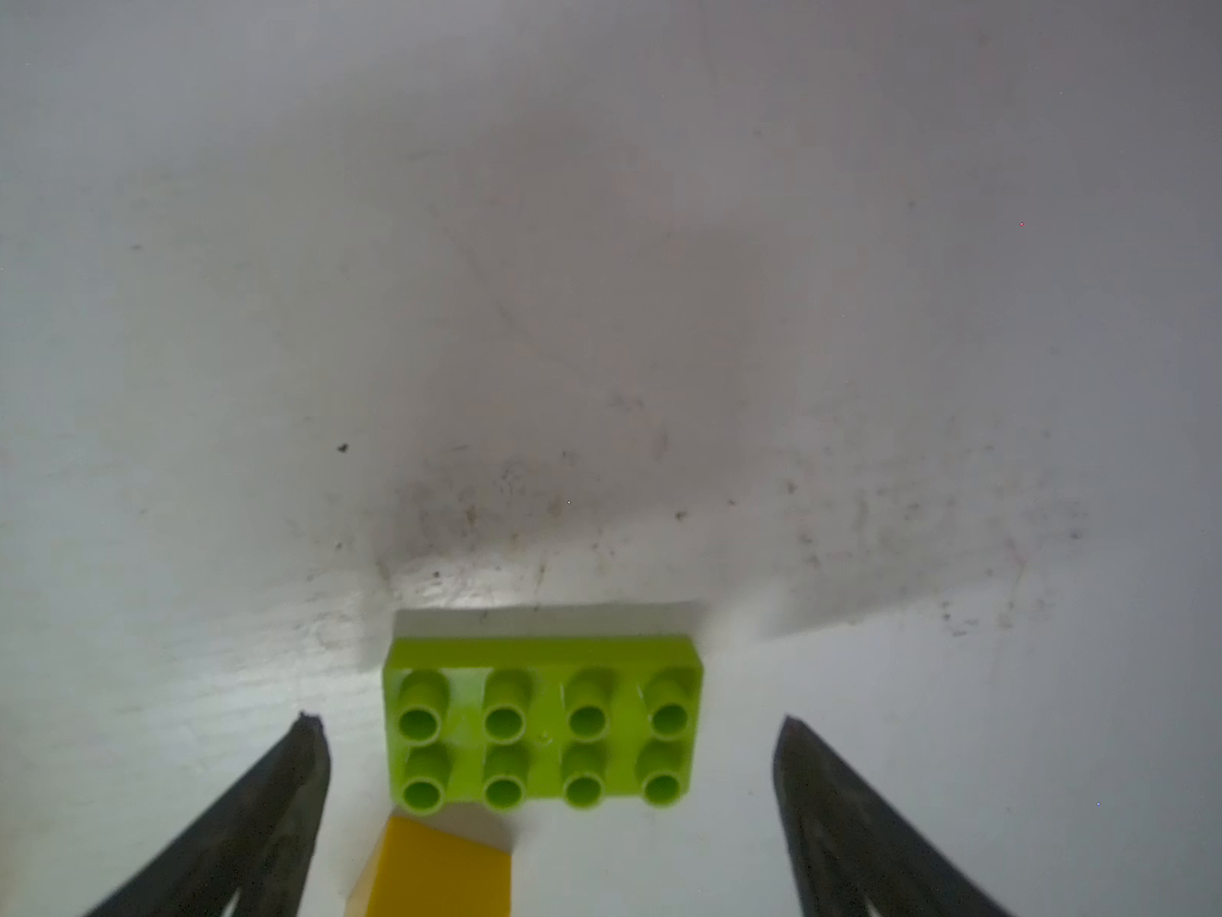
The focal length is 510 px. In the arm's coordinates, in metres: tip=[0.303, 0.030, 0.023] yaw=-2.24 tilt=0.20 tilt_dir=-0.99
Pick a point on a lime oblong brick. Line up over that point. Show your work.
Lime oblong brick: at (543, 724)
Going straight down, the gripper lands at: (541, 711)
Offset right in the image ≈ 0.000 m
Offset up in the image ≈ -0.003 m
Image right, in the arm's axes = (cos(yaw), sin(yaw)) = (cos(-2.24), sin(-2.24)) = (-0.620, -0.784)
Image up, in the arm's axes = (-sin(yaw), cos(yaw)) = (0.784, -0.620)
Move = offset right × image right + offset up × image up = 0.000 × (-0.620, -0.784) + (-0.003) × (0.784, -0.620) = (-0.002, 0.002) m
Goal = tip + move = (0.303, 0.030) + (-0.002, 0.002) = (0.301, 0.032) m
Distance to move = √((-0.002)² + 0.002²) = 0.003 m
Lined up already (within 0.02 m)? 0.003 < 0.02, so yes
